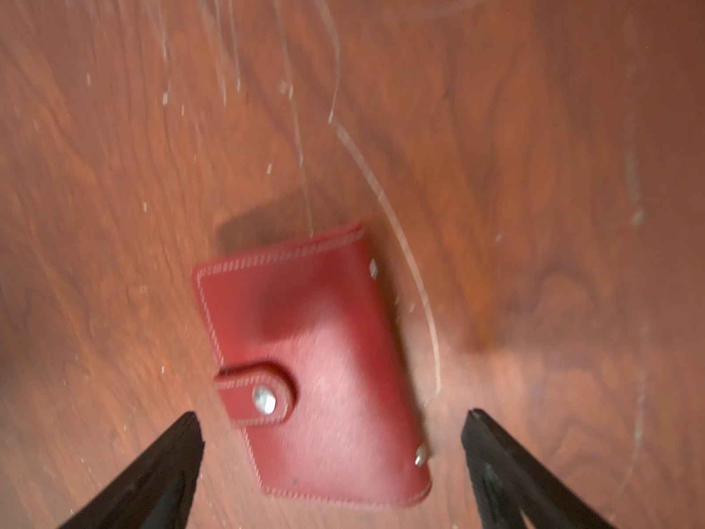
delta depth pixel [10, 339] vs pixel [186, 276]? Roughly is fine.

Approximately 4 cm

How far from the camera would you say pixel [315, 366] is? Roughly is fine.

Approximately 11 cm

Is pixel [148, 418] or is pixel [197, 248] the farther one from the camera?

Pixel [148, 418]

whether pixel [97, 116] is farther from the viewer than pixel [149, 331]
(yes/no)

No

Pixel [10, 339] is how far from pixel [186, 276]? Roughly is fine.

Approximately 15 cm

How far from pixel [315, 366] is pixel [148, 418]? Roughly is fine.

Approximately 13 cm

